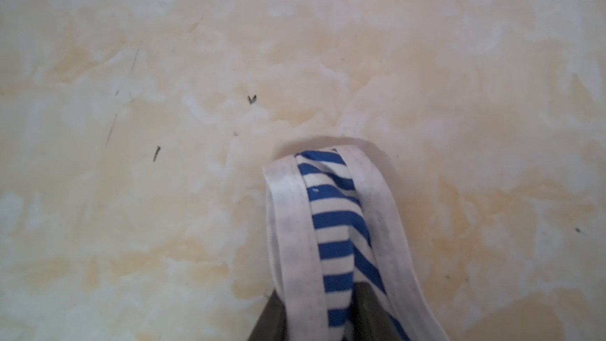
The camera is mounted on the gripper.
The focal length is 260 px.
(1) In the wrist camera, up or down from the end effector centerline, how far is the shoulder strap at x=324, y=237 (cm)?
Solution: 2.8 up
